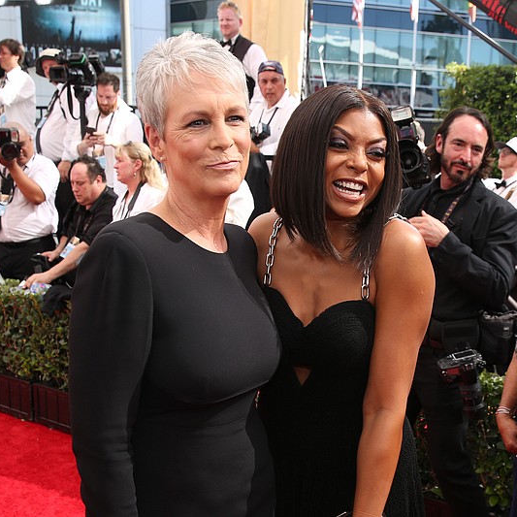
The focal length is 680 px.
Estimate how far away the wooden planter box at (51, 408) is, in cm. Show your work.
Endpoints: (33, 384), (69, 432)
True span: about 42.7 cm
Apparent span = sqrt((69 - 33)^2 + (432 - 384)^2) = 60 px
Depth = focal length * true span / apparent span = 680 * 42.7 / 60 = 483.9 cm
